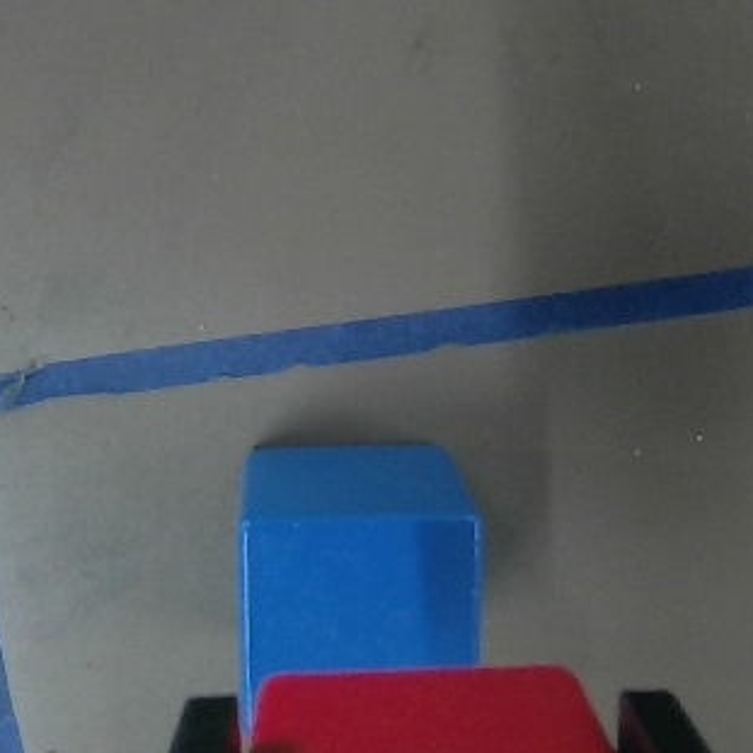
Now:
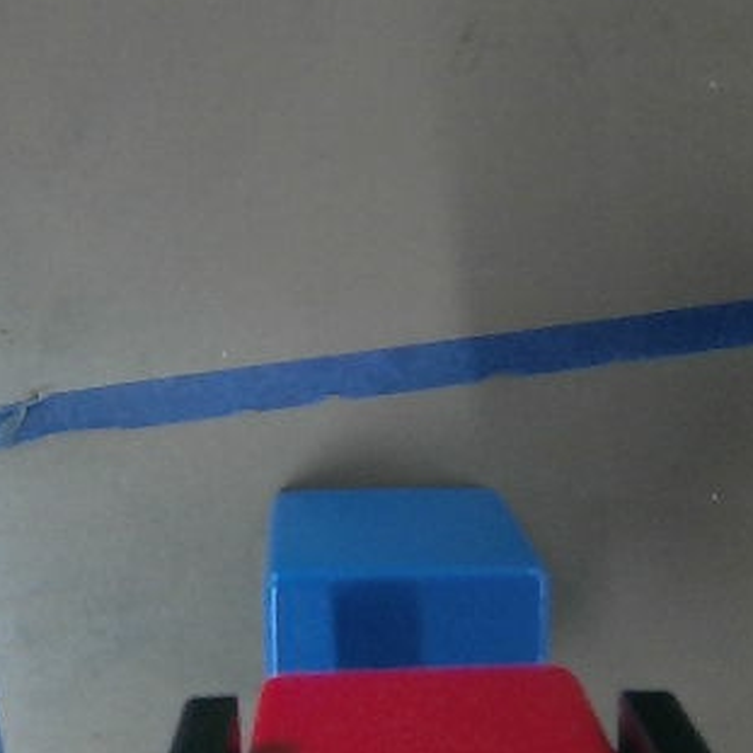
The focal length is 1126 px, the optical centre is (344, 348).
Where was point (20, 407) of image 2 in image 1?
[20, 376]
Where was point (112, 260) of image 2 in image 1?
[101, 244]
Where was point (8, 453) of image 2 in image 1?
[9, 416]
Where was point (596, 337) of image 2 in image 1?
[533, 312]
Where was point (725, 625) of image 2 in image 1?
[647, 566]
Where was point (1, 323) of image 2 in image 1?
[2, 300]
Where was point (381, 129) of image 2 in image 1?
[341, 127]
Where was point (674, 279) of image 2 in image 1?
[602, 260]
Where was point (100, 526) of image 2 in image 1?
[92, 481]
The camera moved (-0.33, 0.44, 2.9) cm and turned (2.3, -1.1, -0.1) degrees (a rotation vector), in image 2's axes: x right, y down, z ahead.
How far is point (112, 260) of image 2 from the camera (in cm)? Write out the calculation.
Match in image 1: (101, 244)
Lens distortion: small
Without the rotation = (101, 244) rotated by (-2.3, 1.1, 0.1) degrees = (124, 289)
Disparity in y = 289 - 260 = 29 px
Pixels from centre = 289 - 348 = -59 px
Depth = (focal length * move down - pixels from centre * move ahead) / disparity = (1126 * 0.44 - (-59) * 2.9) / 29 = (495.44 - (-171.1)) / 29 = 666.54 / 29 = 23.0 cm
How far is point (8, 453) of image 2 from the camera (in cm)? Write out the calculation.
Match in image 1: (9, 416)
Lens distortion: small
Without the rotation = (9, 416) rotated by (-2.3, 1.1, 0.1) degrees = (31, 460)
Disparity in x = 31 - 8 = 23 px
Pixels from centre = 31 - 344 = -313 px
Depth = (focal length * move right - pixels from centre * move ahead) / disparity = (1126 * (-0.33) - (-313) * 2.9) / 23 = (-371.58 - (-907.7)) / 23 = 536.12 / 23 = 23.3 cm
